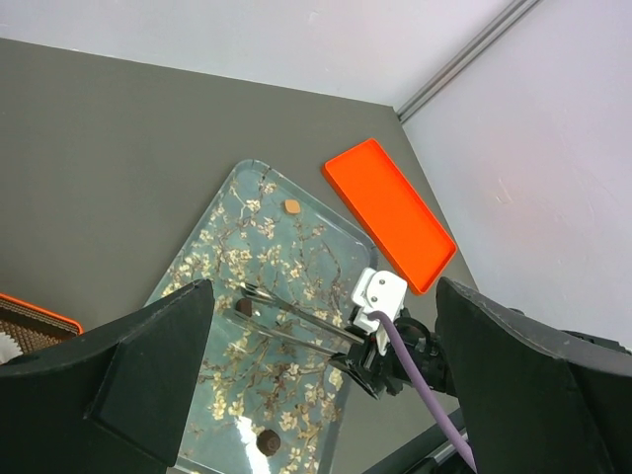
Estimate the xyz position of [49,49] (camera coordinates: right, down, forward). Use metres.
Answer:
(-0.389, -0.269, 0.547)

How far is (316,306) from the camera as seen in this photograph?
0.61 metres

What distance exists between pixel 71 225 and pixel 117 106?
0.21 m

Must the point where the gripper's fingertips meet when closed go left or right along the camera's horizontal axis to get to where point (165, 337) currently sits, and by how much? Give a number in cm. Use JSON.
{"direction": "left", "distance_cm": 4.4}

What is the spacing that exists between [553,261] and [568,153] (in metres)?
0.22

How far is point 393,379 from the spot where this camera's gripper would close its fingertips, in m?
0.30

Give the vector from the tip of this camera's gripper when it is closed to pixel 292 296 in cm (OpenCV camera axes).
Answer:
(-4.4, 7.1, 44.3)

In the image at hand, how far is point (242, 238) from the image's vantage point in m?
0.59

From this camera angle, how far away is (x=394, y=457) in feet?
1.91

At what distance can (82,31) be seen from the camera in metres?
0.55

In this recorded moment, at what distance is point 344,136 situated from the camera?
2.777 ft

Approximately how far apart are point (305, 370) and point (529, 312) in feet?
1.88

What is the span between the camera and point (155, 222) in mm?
524

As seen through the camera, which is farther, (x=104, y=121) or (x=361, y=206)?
(x=361, y=206)

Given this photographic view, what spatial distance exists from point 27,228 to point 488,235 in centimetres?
87.5

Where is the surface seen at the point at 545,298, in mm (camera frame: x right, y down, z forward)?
(484, 132, 824)

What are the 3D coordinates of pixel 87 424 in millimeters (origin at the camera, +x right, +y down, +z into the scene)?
(-45, 36, 73)

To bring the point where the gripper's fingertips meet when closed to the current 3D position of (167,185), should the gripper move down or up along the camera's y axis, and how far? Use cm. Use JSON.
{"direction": "up", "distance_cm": 9.5}

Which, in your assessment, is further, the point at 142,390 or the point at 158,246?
the point at 158,246

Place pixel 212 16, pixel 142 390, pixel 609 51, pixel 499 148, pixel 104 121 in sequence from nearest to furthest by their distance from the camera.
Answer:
pixel 142 390 → pixel 104 121 → pixel 212 16 → pixel 609 51 → pixel 499 148

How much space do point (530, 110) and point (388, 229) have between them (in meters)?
0.40

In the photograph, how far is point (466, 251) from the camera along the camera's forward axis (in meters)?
0.96

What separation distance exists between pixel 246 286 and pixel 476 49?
2.480 feet

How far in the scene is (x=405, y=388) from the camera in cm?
64.6

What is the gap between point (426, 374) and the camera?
14.83 inches

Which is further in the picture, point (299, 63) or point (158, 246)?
point (299, 63)

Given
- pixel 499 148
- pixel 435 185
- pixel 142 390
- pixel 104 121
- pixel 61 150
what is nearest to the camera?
pixel 142 390
